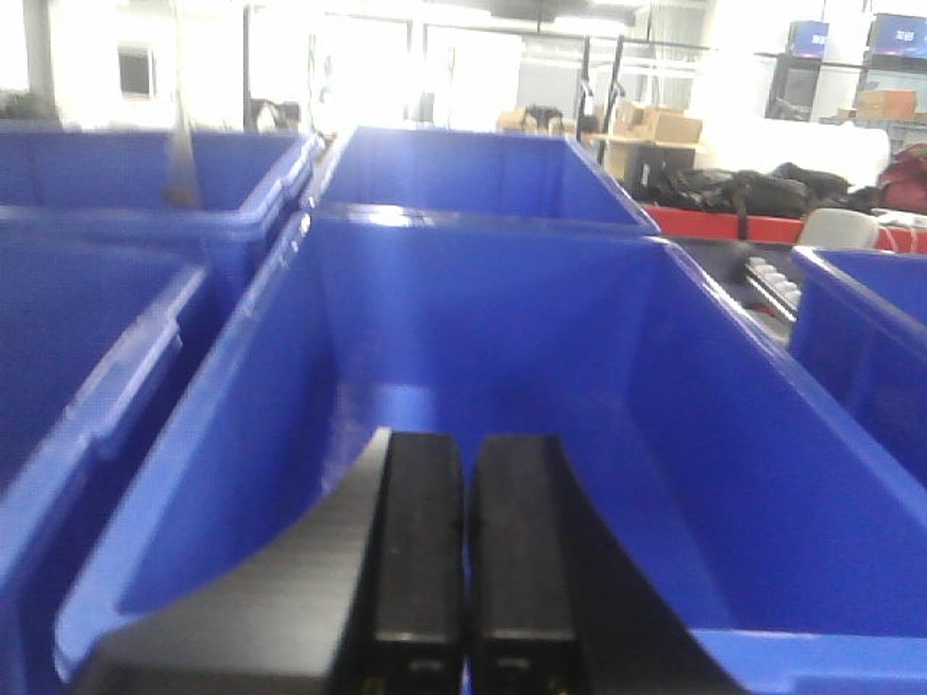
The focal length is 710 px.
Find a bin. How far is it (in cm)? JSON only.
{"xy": [536, 180], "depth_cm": 107.5}
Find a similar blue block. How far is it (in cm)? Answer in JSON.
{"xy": [777, 527], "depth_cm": 42.2}
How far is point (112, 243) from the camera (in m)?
0.527
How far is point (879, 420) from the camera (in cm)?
53.7
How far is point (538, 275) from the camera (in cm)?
66.4
